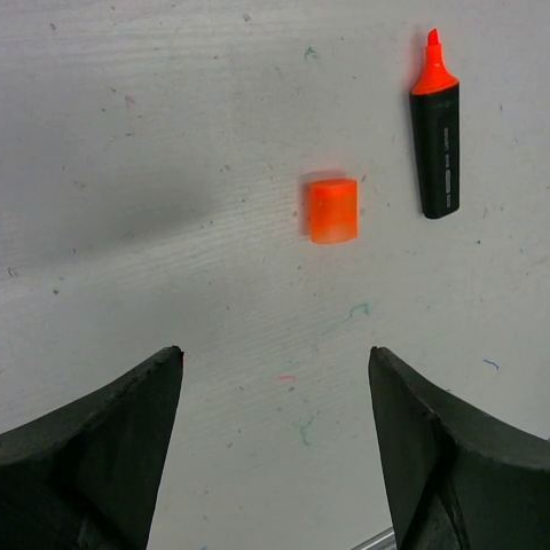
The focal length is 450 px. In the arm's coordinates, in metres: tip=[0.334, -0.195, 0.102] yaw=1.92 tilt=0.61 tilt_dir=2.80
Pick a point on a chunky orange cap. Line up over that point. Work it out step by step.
Chunky orange cap: pixel (334, 197)
Where the gripper would land: (213, 263)
Error right in the picture ≈ 0.060 m
Error up in the picture ≈ 0.031 m
Picture right, in the arm's axes = (cos(yaw), sin(yaw)) = (cos(1.92), sin(1.92)) = (-0.342, 0.940)
Picture up, in the arm's axes = (-sin(yaw), cos(yaw)) = (-0.940, -0.342)
Move = error right × picture right + error up × picture up = 0.060 × (-0.342, 0.940) + 0.031 × (-0.940, -0.342) = (-0.050, 0.046) m
Goal = tip + move = (0.334, -0.195) + (-0.050, 0.046) = (0.284, -0.149) m
Distance to move = √((-0.050)² + 0.046²) = 0.068 m
Lined up already (within 0.02 m)? 0.068 ≥ 0.02, so no
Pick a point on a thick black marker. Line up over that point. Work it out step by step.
Thick black marker: pixel (434, 94)
Where the gripper would land: (213, 263)
Error right in the picture ≈ 0.116 m
Error up in the picture ≈ 0.081 m
Picture right, in the arm's axes = (cos(yaw), sin(yaw)) = (cos(1.92), sin(1.92)) = (-0.342, 0.940)
Picture up, in the arm's axes = (-sin(yaw), cos(yaw)) = (-0.940, -0.342)
Move = error right × picture right + error up × picture up = 0.116 × (-0.342, 0.940) + 0.081 × (-0.940, -0.342) = (-0.116, 0.081) m
Goal = tip + move = (0.334, -0.195) + (-0.116, 0.081) = (0.218, -0.114) m
Distance to move = √((-0.116)² + 0.081²) = 0.141 m
Lined up already (within 0.02 m)? 0.141 ≥ 0.02, so no
